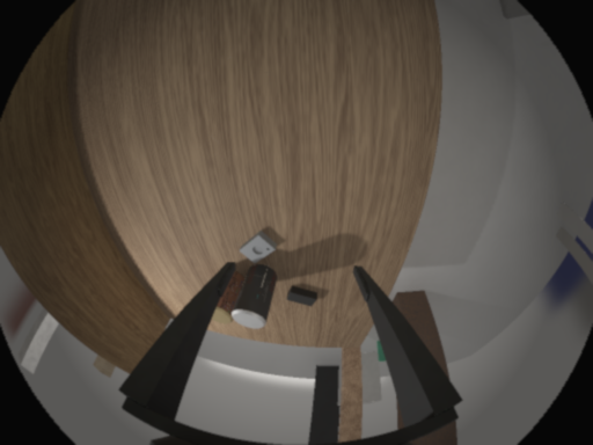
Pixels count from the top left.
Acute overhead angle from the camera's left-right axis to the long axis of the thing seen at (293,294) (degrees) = 18
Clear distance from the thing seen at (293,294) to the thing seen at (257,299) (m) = 0.038
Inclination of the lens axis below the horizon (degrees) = 56
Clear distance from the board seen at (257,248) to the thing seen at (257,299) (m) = 0.012
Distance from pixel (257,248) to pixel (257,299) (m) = 0.095
